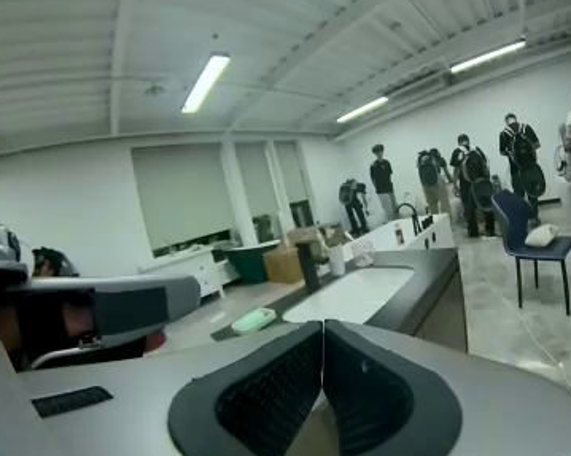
> For the spot at pixel x=174, y=245 and the spot at pixel x=108, y=253, whose distance to the camera is larger?
The spot at pixel x=174, y=245.
> Now find how far the spot at pixel x=158, y=142 is from the spot at pixel x=174, y=245. Give it in meters. A rough figure will do.
Around 1.7 m.
> depth of the spot at pixel x=148, y=164
Give it in meters. A rough figure will do.
Around 3.6 m.
